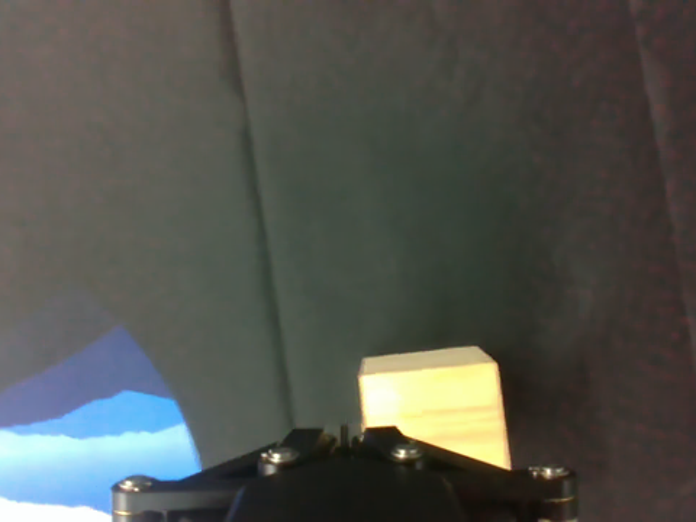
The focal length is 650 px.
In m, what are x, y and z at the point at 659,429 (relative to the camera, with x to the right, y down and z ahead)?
(0.161, 0.087, 0.338)

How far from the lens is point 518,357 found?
1.126 ft

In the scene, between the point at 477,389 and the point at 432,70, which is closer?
the point at 477,389

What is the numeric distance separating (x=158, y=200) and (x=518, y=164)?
19.4cm

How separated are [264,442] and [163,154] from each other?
0.16m

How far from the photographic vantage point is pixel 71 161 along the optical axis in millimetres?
359

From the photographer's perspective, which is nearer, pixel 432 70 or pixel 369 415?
pixel 369 415

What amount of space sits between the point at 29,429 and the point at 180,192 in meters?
0.15

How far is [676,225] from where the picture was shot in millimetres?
339

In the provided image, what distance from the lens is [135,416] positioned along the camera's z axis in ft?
1.16

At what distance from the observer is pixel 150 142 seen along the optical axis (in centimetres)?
35.7

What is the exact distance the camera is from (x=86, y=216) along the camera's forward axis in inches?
14.10

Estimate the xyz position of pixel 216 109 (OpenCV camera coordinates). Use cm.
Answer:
(-7.1, -8.2, 35.5)

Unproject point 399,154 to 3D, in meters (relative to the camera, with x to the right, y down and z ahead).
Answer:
(0.028, -0.057, 0.349)

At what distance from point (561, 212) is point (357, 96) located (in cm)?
12.5

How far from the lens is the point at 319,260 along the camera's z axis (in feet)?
1.15

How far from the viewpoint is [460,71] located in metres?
0.35

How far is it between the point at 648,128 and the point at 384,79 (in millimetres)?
140

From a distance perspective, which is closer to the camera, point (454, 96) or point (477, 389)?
point (477, 389)

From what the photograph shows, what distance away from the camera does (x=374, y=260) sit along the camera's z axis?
34.9cm

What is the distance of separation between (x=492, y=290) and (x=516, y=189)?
5.5 centimetres
